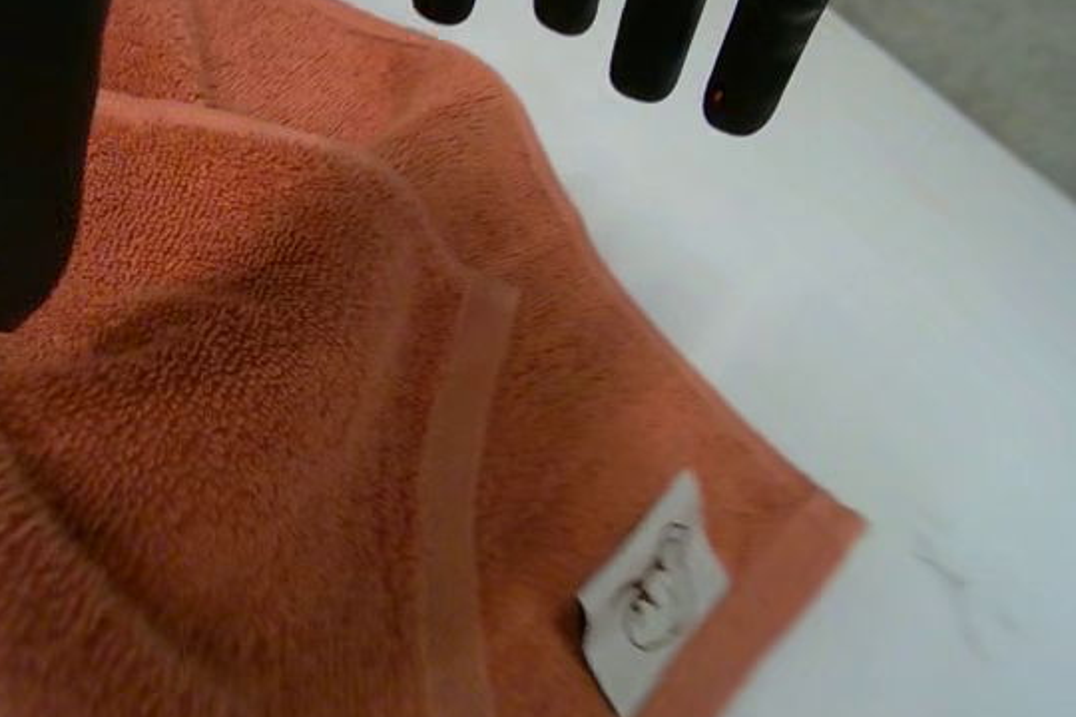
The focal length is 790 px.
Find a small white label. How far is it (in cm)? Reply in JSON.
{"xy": [656, 592], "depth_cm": 18.6}
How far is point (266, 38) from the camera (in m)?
0.27
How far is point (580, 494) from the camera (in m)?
0.20
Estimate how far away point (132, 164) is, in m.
0.18
